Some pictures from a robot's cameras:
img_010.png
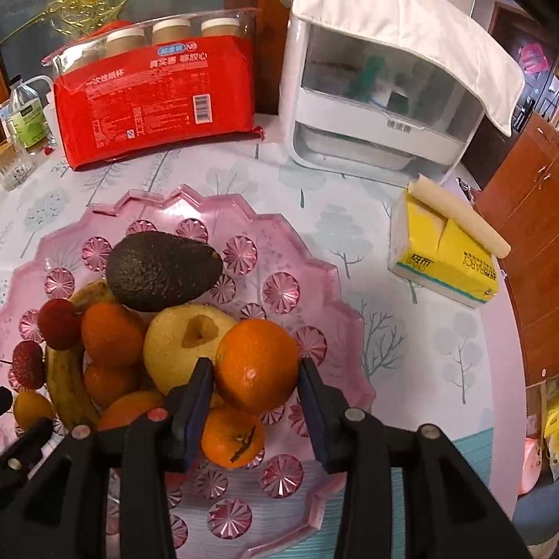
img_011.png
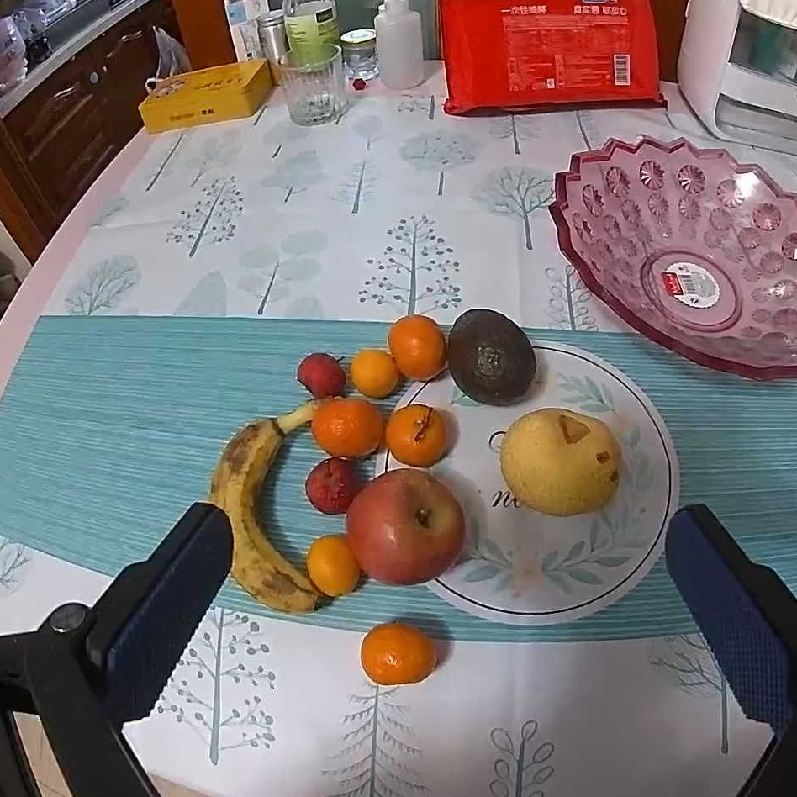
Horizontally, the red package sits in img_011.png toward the right.
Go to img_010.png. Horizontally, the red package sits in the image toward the left.
